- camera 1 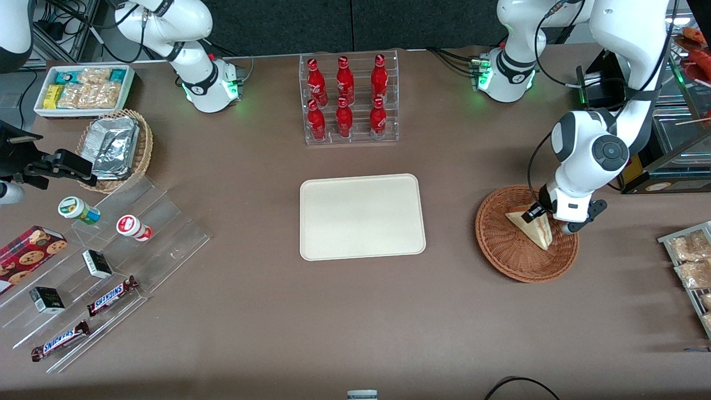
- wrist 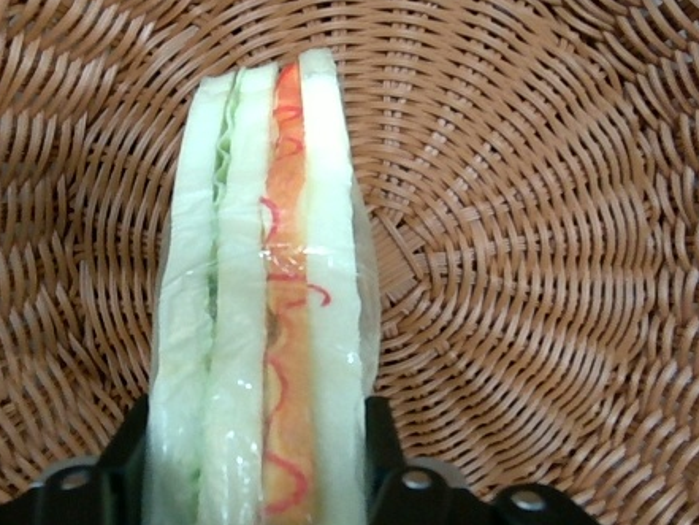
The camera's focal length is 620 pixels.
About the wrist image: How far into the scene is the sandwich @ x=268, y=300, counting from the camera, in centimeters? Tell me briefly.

That's 13.8 centimeters.

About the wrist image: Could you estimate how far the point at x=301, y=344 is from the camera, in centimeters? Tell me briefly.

Maybe 13.5 centimeters.

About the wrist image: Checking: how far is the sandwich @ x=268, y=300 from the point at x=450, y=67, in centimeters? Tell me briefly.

Approximately 12.0 centimeters.

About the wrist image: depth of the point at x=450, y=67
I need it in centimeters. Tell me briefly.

The depth is 21.3 centimeters.

